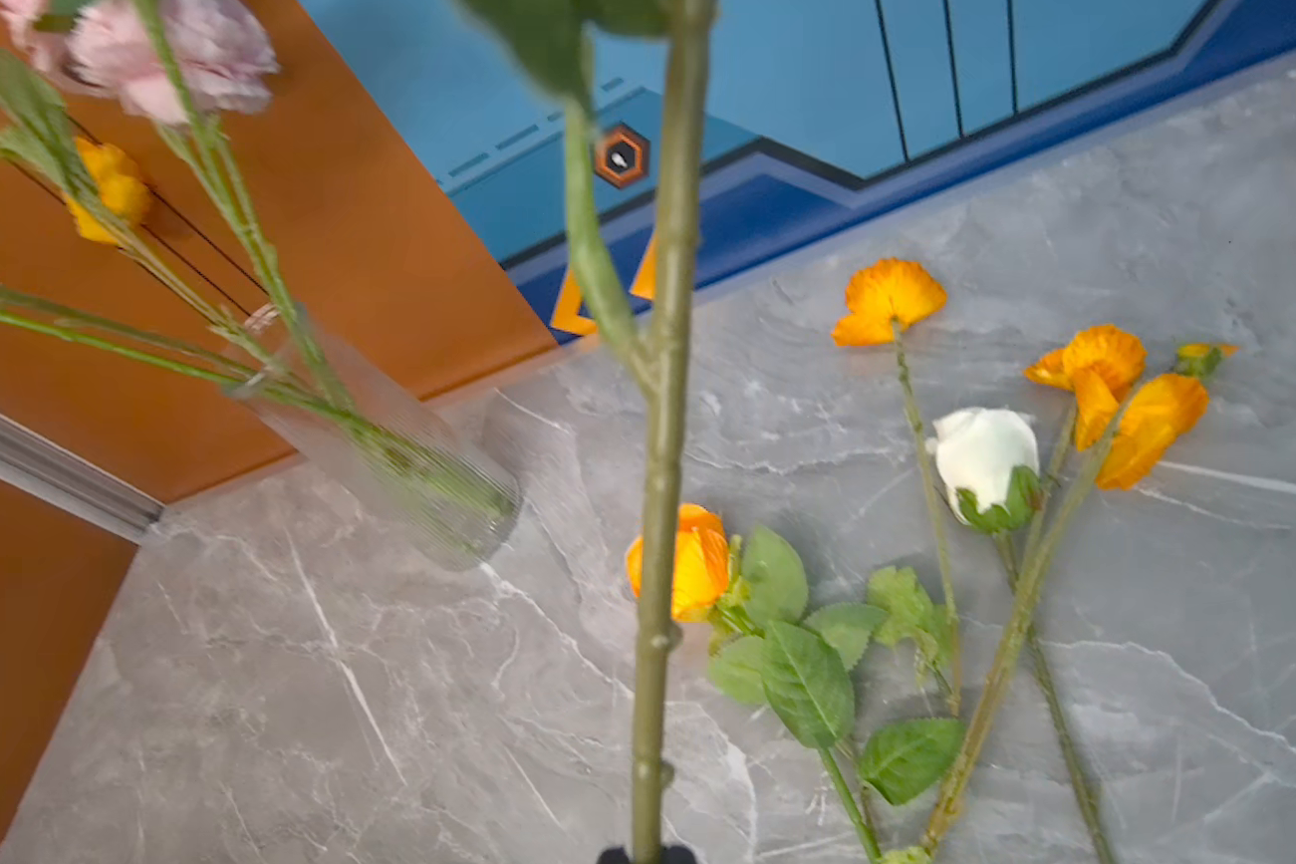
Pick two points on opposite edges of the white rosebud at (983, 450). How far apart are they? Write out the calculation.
Physical size: about 4.7 cm
Edge pixels: (966, 409), (1005, 501)
Apparent size = sqrt((1005 - 966)^2 + (501 - 409)^2) = 100 px
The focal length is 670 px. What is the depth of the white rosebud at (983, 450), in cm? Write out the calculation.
Distance from the camera = focal length * physical size / apparent size = 670 * 4.7 / 100 = 31.5 cm
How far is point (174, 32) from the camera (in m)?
0.290
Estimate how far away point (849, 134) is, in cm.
47.7
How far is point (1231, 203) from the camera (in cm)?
37.6
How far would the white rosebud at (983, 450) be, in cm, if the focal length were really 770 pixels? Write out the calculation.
Distance from the camera = focal length * physical size / apparent size = 770 * 4.7 / 100 = 36.2 cm
